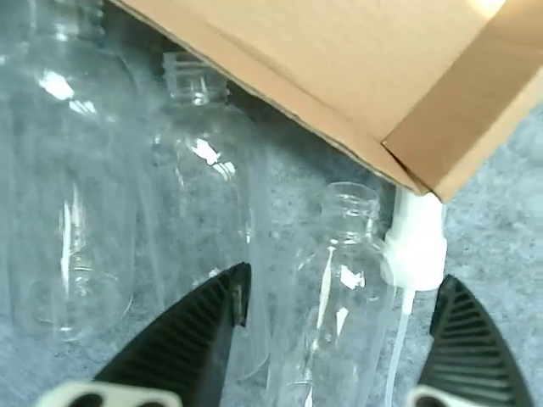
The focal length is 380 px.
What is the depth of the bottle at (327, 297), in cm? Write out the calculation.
Physical span ≈ 4.5 cm
Endpoints: (292, 289), (390, 313)
Apparent span = √((390 − 292)² + (313 − 289)²) = 101 px
Distance from the camera = focal length × physical span ÷ apparent span = 380 × 4.5 ÷ 101 = 16.9 cm
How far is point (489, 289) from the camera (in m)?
0.164
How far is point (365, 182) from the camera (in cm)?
14.7
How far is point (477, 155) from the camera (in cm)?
9.9
